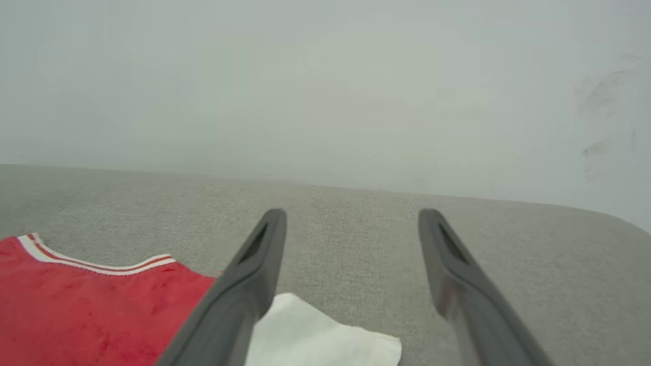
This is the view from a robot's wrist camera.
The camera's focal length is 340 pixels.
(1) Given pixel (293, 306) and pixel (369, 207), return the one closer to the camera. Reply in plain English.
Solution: Pretty sure it's pixel (293, 306).
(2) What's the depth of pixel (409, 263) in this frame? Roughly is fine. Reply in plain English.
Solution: Roughly 283 millimetres.
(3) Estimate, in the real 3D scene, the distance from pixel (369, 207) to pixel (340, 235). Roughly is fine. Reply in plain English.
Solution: ~71 millimetres
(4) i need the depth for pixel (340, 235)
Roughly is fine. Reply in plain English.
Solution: Roughly 321 millimetres from the viewpoint.
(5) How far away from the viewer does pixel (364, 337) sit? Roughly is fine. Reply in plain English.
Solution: About 215 millimetres.
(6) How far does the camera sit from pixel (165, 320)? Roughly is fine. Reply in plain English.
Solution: The camera is 227 millimetres from pixel (165, 320).
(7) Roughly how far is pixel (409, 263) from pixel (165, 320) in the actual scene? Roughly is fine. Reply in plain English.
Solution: About 192 millimetres.
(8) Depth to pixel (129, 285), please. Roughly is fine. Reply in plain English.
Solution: Looks like 257 millimetres.
